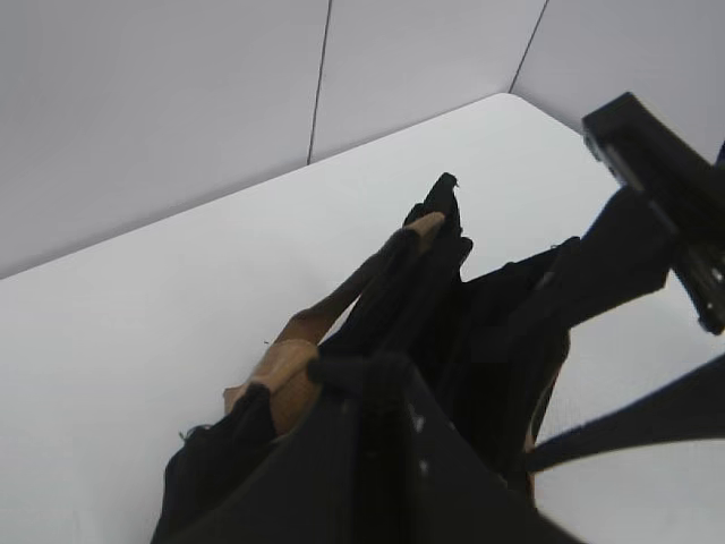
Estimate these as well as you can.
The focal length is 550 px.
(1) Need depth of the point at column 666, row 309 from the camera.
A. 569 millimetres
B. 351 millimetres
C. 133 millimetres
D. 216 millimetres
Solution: A
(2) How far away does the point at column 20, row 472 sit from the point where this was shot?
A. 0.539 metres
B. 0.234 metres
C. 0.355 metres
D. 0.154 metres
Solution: C
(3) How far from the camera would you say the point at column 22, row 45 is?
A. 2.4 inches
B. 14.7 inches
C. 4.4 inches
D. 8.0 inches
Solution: B
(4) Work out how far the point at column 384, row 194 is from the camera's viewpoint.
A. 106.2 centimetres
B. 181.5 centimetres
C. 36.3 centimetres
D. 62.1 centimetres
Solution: D
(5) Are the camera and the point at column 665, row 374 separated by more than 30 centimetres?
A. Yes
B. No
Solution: A
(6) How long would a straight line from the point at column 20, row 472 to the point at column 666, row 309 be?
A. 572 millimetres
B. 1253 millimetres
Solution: A
